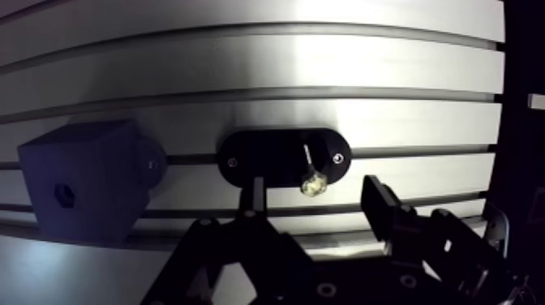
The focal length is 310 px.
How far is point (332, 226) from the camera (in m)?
0.268
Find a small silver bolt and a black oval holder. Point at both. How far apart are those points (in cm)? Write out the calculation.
Small silver bolt: at (337, 158), depth ≈ 23.3 cm
Black oval holder: at (263, 153), depth ≈ 23.1 cm
Difference in the image plane ≈ 5.6 cm
Depth difference = 23.3 - 23.1 = 0.2 cm
Distance = √(difference in the image plane² + depth difference²) = √(5.6² + 0.2²) = 5.6 cm
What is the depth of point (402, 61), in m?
0.223
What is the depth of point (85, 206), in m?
0.186
